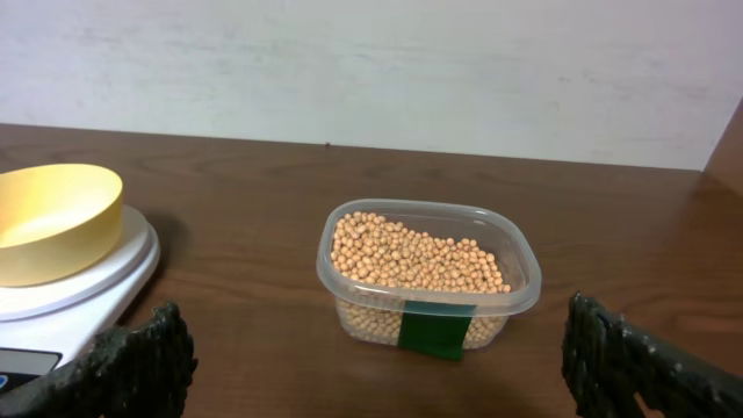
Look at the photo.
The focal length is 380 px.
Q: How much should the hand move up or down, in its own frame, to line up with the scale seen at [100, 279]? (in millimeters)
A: Go 94 mm down.
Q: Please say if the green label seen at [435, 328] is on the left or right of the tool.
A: Looks like right.
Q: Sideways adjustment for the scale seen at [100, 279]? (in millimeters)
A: Estimate: 201 mm to the left.
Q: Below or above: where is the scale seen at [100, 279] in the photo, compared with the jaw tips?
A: The scale seen at [100, 279] appears above the jaw tips in the photo.
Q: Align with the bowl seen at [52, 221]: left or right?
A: Left for the bowl seen at [52, 221].
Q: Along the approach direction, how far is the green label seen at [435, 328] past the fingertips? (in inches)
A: Roughly 5.2 in ahead of the tips.
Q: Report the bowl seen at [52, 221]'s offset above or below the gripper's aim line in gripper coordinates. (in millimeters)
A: It's 74 mm down in the gripper's frame.
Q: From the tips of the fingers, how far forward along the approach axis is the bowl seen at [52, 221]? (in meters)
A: Looks like 0.214 m.
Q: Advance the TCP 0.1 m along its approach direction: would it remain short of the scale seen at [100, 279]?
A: Yes.
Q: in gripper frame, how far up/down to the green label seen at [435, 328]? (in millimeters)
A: Shift 113 mm down.
